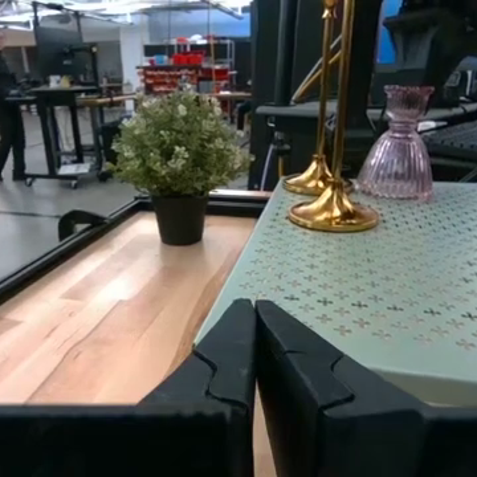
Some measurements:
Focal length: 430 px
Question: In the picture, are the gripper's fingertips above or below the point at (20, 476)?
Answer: Above

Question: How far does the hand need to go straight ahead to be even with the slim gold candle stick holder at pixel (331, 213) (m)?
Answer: Roughly 0.195 m

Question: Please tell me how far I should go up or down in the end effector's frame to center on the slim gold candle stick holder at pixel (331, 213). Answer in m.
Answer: Down: 0.029 m

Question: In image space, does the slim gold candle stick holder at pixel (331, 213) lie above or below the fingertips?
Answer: Above

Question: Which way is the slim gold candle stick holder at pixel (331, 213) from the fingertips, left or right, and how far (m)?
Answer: Right: 0.071 m

